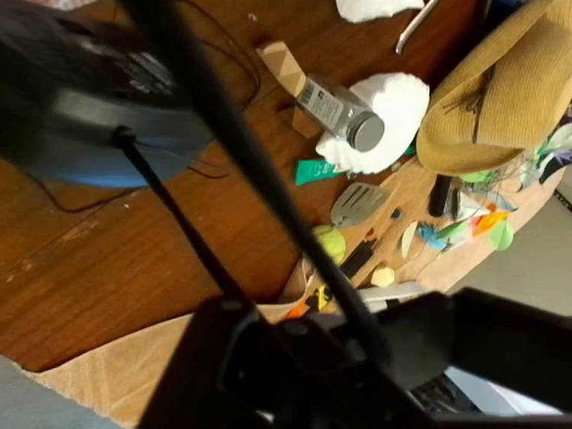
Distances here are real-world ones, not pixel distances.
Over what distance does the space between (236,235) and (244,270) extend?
7.5cm

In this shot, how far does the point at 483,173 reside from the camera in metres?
0.884

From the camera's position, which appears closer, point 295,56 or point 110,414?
point 295,56

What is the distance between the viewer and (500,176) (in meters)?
0.911

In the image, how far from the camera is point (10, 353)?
0.638m

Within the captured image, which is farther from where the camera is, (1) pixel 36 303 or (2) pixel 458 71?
(2) pixel 458 71

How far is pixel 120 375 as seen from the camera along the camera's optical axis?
760 mm

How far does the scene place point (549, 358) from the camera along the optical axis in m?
0.129

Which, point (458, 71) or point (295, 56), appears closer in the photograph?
point (295, 56)

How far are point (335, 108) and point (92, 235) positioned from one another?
29.1cm

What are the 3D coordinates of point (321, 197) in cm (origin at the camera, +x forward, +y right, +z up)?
(77.5, 5.1, 2.4)

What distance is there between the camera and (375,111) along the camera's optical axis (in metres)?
0.637

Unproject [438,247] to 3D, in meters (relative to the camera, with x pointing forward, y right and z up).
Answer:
(1.028, 0.291, -0.063)

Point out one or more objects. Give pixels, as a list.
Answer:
- cord (270, 188)

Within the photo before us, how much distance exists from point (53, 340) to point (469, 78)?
597 millimetres

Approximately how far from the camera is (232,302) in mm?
131

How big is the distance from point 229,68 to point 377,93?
173 mm

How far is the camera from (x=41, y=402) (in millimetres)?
1910
